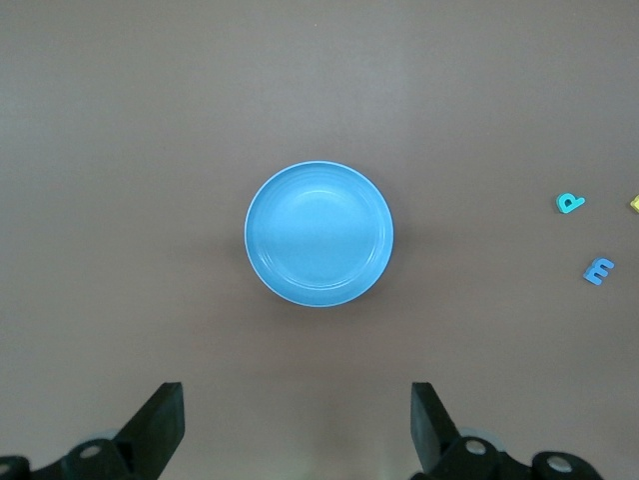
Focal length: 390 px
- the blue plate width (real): 195 millimeters
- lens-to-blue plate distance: 526 millimeters
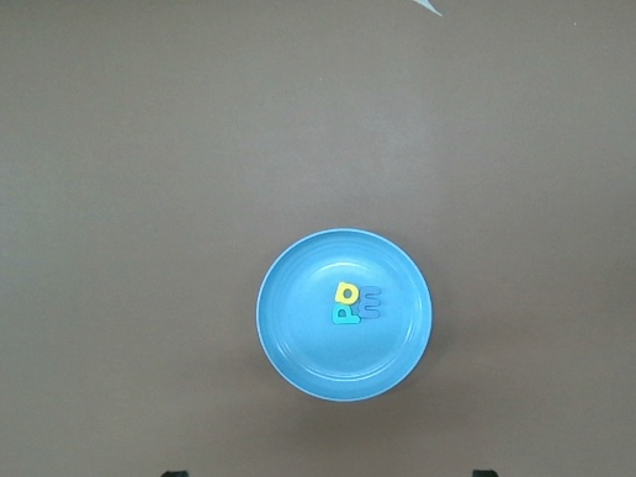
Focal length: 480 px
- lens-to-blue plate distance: 550 millimeters
